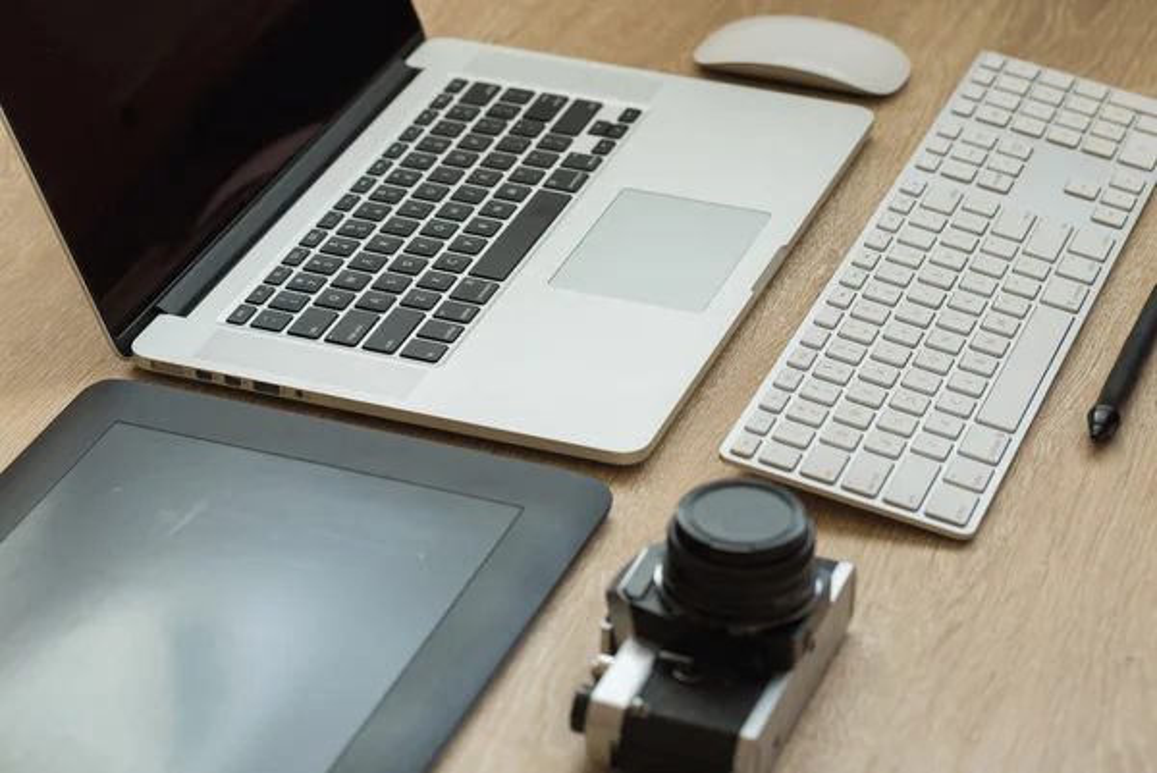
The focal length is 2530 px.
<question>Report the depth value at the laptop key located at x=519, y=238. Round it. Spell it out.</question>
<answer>four feet</answer>
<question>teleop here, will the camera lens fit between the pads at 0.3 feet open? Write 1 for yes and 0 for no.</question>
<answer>1</answer>
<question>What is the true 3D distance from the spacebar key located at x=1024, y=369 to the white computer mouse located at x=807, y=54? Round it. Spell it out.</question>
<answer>one foot</answer>
